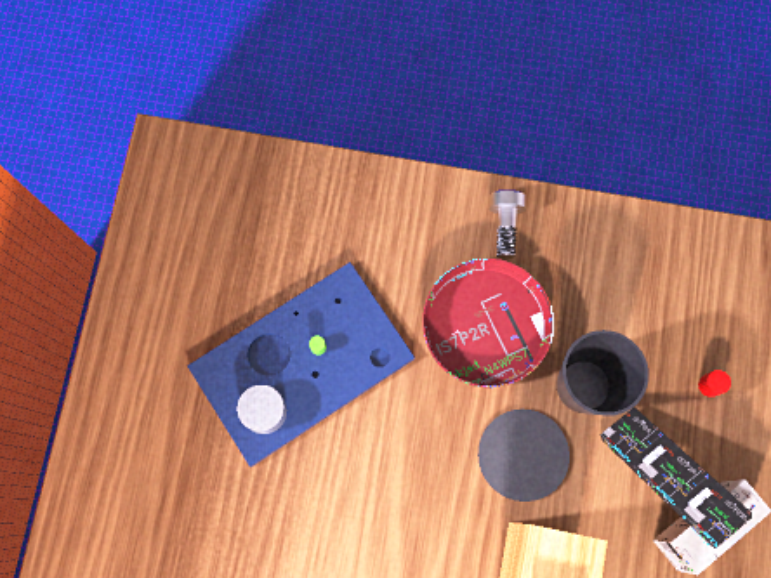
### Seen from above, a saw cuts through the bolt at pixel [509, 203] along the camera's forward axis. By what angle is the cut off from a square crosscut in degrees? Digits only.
87

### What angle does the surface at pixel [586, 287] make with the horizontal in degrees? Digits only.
0

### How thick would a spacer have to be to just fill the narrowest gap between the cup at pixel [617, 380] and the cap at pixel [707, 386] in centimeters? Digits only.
8.4

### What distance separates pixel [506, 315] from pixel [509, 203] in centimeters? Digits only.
11.3

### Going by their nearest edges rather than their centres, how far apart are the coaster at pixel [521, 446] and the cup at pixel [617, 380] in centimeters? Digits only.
2.0

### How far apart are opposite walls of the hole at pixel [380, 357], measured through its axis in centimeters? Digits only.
2.0

